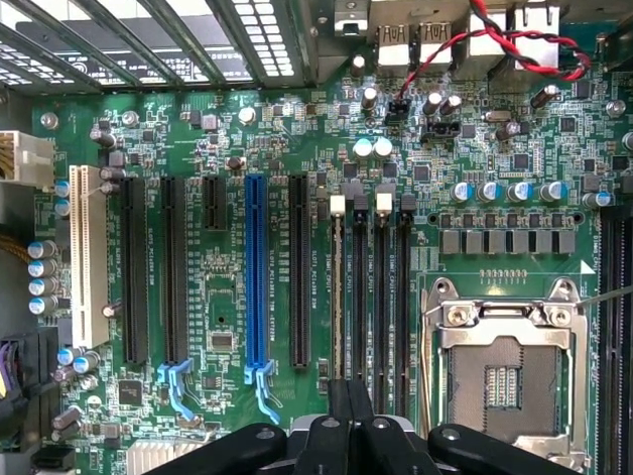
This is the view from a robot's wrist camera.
For the log: distance between the point at (145, 40) and the CPU socket at (505, 374), in mm? Reply in plain English.
Around 237 mm, point to point.

Camera distance of the CPU socket at (505, 374), in mm? Reply in plain English.
Depth: 184 mm.

Using depth, how far is the point at (630, 236) from the point at (210, 347), in mm? Reply in plain English.
My estimate is 204 mm.

So how far away from us is the point at (145, 40) in this picture, in mm? Reply in plain English.
The point at (145, 40) sits about 196 mm away.

Need depth of the point at (210, 347) from the camera. (Unit: mm) Reply in plain English.
I'd estimate 195 mm.

Let me know the depth of the point at (370, 174). (Unit: mm) Reply in plain English.
Estimated at 189 mm.

What is the depth value of the point at (94, 448), in mm? Reply in plain English.
199 mm from the camera.

